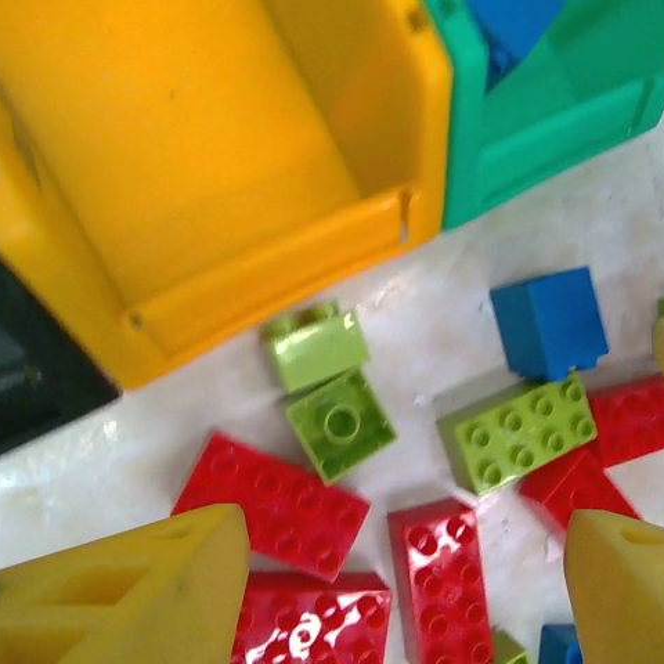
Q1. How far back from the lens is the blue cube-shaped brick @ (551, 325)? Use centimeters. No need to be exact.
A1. Approximately 22 cm.

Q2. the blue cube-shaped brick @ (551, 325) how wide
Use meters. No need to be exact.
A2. Approximately 0.04 m.

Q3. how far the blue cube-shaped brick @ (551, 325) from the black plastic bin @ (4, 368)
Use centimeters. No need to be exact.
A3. Approximately 18 cm.

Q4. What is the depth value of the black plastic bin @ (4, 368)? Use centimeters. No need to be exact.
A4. Approximately 14 cm.

